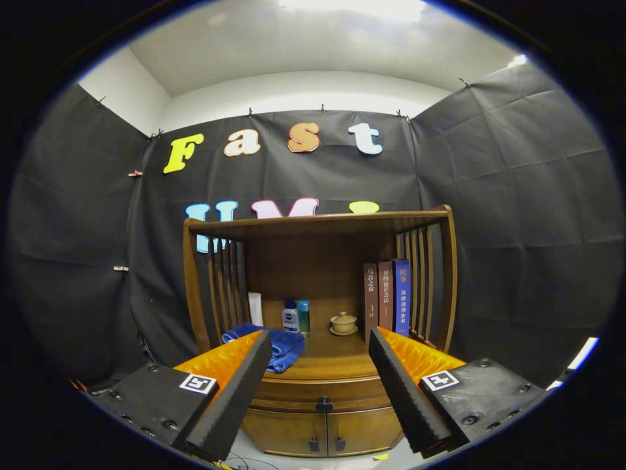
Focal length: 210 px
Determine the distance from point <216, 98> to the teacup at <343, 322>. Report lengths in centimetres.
around 214.6 cm
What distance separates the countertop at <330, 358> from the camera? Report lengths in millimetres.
around 442 mm
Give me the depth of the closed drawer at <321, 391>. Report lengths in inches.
around 12.9 in
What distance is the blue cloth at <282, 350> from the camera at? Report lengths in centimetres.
around 40.9 cm
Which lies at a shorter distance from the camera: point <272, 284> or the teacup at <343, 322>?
the teacup at <343, 322>
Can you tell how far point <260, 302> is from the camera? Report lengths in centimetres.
around 64.4 cm
